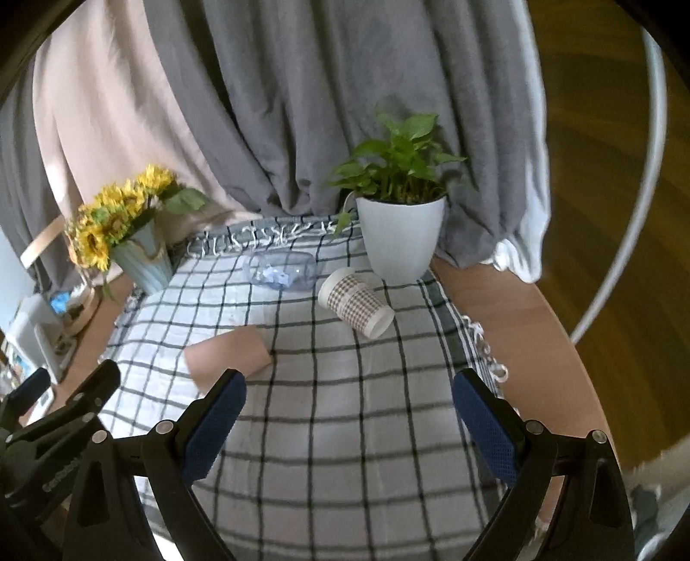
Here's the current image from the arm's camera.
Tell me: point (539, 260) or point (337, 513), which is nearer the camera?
point (337, 513)

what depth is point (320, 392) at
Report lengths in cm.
about 31.3 centimeters

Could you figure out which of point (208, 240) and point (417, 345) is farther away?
point (208, 240)

